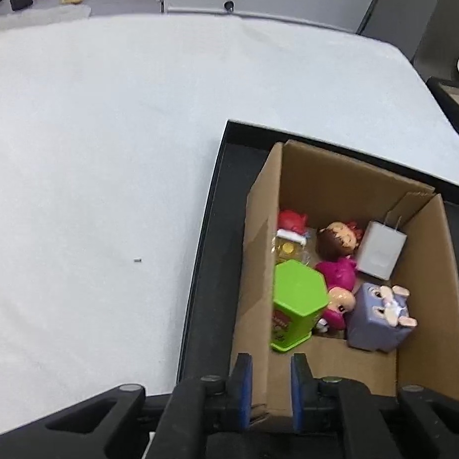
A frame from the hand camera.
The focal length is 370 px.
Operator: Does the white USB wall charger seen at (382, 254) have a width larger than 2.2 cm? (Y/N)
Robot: Y
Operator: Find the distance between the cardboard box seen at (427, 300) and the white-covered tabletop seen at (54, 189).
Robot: about 36.7 cm
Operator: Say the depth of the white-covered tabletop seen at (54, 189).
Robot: about 32.0 cm
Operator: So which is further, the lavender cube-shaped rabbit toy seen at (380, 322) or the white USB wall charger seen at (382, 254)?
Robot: the white USB wall charger
